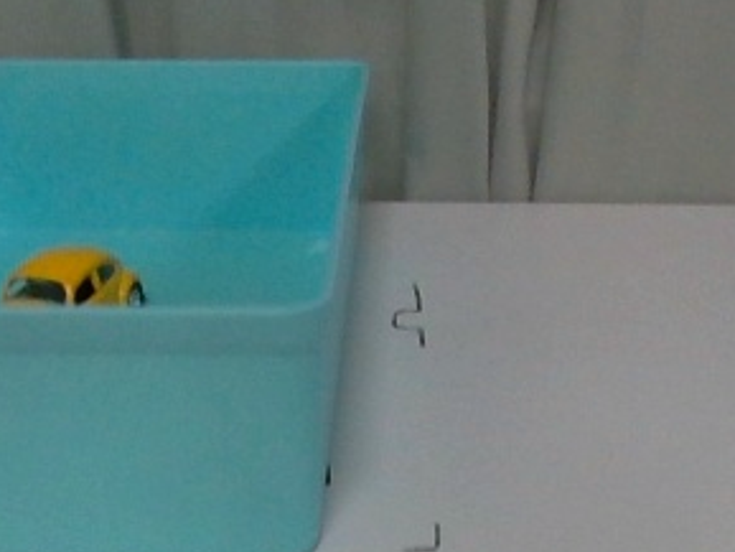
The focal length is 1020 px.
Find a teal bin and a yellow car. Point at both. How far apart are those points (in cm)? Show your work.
Teal bin: at (97, 420), depth ≈ 32.8 cm
Yellow car: at (69, 273), depth ≈ 51.5 cm
Gap in the image plane ≈ 9.8 cm
Depth gap = 51.5 - 32.8 = 18.7 cm
Total distance = sqrt(gap in the image plane^2 + depth gap^2) = sqrt(9.8^2 + 18.7^2) = 21.1 cm
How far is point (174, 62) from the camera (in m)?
0.573
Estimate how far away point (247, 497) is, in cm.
34.8
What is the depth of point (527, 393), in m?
0.470
